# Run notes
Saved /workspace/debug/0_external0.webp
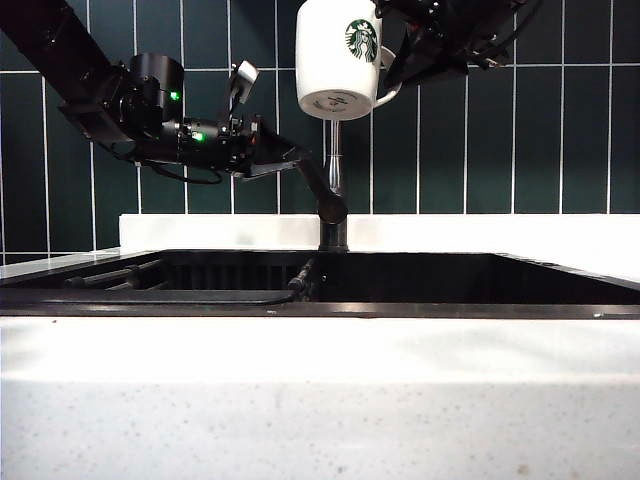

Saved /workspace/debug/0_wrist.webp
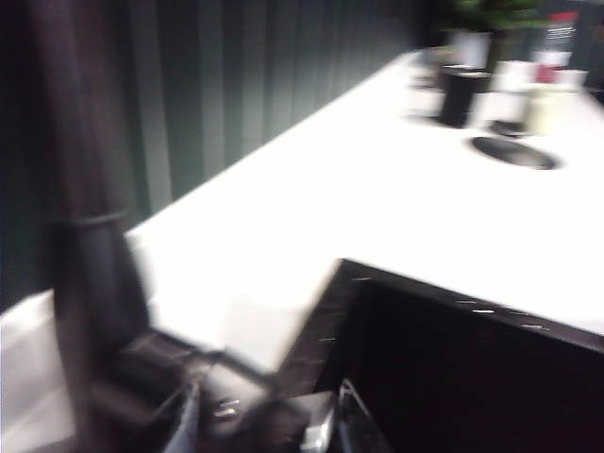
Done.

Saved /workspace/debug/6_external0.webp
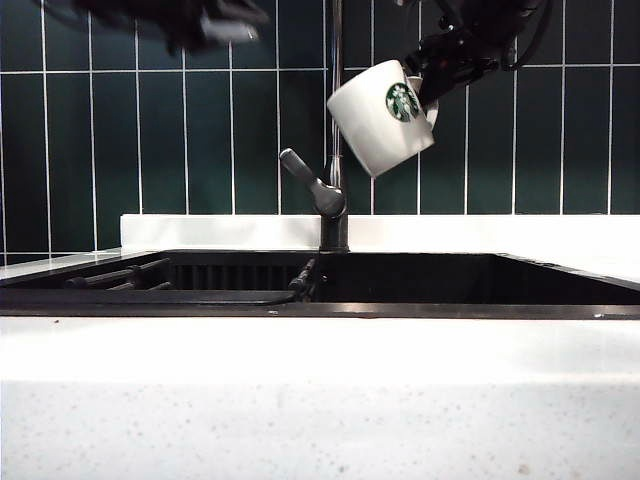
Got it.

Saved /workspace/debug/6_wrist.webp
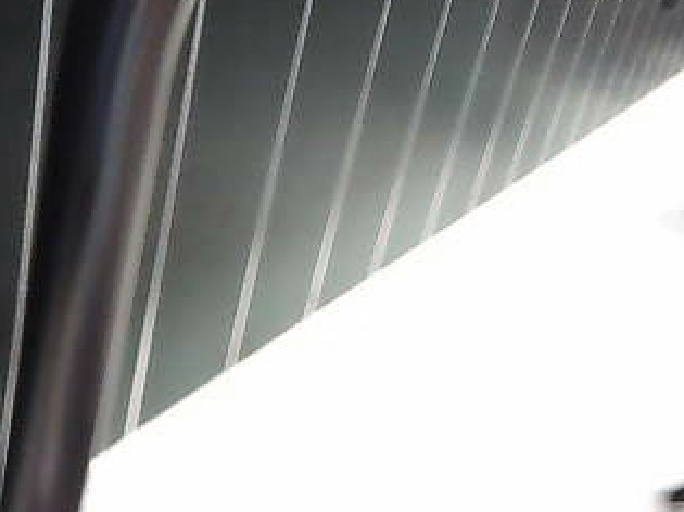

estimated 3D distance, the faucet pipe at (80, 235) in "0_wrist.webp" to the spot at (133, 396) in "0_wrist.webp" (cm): 6
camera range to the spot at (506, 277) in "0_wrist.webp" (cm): 41
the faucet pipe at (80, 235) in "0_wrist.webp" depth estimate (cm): 14
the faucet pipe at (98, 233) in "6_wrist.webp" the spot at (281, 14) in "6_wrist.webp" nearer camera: faucet pipe at (98, 233) in "6_wrist.webp"
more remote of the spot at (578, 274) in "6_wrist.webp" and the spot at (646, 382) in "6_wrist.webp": spot at (578, 274) in "6_wrist.webp"
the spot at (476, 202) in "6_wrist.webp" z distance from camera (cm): 79
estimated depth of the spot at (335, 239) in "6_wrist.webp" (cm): 59
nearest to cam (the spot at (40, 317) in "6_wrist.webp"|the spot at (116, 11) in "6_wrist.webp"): spot at (116, 11) in "6_wrist.webp"
